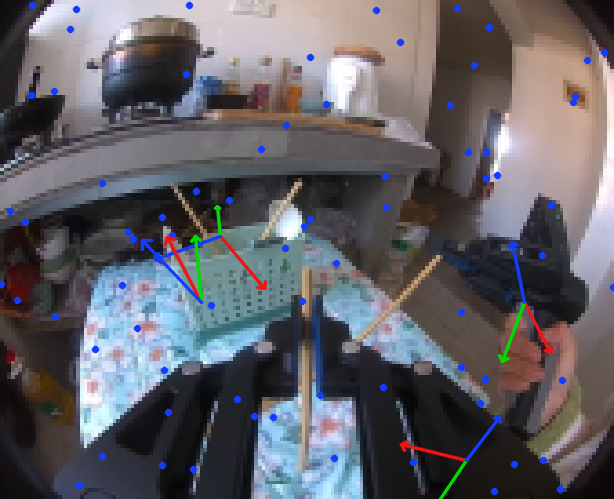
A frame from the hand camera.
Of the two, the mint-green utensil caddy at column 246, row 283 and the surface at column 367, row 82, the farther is the surface at column 367, row 82.
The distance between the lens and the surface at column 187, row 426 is 4.5 centimetres.
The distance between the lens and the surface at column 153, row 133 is 28.3 centimetres.
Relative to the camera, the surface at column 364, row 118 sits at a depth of 59.1 centimetres.
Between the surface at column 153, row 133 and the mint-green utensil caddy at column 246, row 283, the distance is 28.2 centimetres.
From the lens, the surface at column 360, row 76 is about 71.3 centimetres away.
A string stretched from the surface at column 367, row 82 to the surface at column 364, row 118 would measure 32.1 centimetres.
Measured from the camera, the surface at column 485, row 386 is 69.0 centimetres away.
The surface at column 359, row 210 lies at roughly 82.0 centimetres from the camera.
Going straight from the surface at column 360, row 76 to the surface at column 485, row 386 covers 141.6 centimetres.
